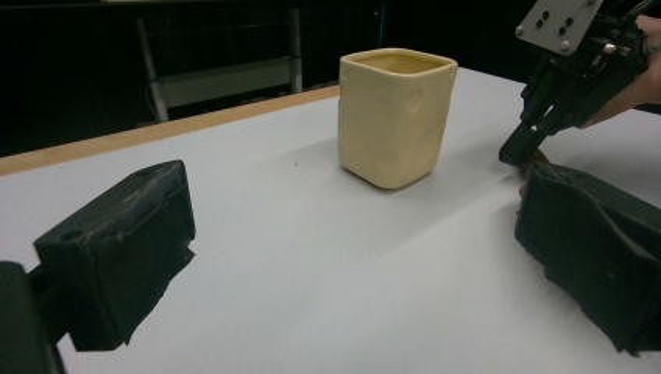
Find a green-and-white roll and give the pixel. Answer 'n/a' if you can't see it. n/a
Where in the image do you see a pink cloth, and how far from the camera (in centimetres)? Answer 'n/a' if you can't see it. n/a
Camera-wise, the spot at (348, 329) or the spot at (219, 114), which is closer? It's the spot at (348, 329).
